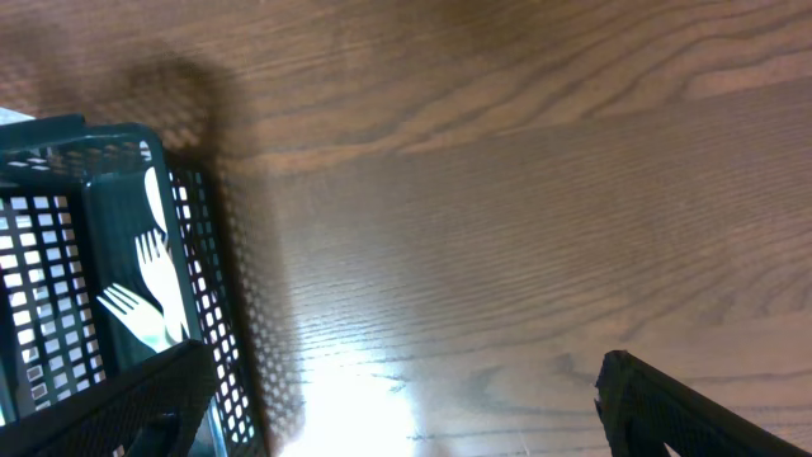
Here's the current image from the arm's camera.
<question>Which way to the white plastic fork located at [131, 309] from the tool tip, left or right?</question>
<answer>It's left for the white plastic fork located at [131, 309].</answer>
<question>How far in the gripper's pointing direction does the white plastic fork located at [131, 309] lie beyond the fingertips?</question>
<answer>Close to 0.186 meters.</answer>
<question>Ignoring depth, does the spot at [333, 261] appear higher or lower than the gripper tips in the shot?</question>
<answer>In the shot, the spot at [333, 261] appears higher than the gripper tips.</answer>
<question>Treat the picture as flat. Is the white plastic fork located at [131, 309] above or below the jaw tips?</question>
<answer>The white plastic fork located at [131, 309] appears above the jaw tips in the picture.</answer>
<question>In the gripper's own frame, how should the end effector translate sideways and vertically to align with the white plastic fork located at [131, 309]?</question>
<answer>The alignment correction needed for the white plastic fork located at [131, 309] in gripper coordinates is 0.210 meters left and 0.117 meters down.</answer>
